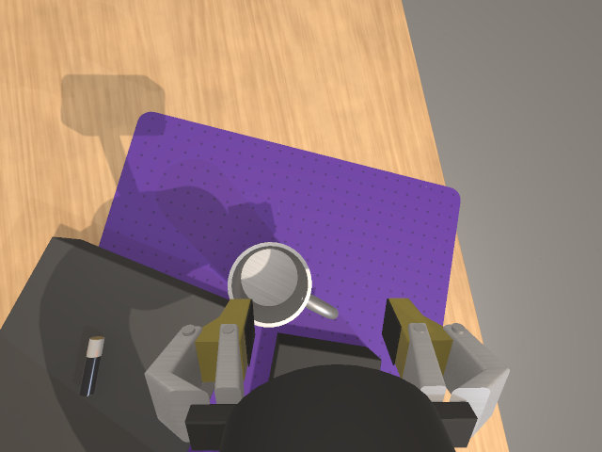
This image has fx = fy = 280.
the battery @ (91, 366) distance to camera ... 9.1 inches
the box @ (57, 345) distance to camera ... 9.4 inches
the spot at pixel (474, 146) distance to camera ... 42.0 inches
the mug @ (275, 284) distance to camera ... 11.8 inches
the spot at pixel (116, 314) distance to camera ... 9.7 inches
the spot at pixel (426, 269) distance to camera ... 12.8 inches
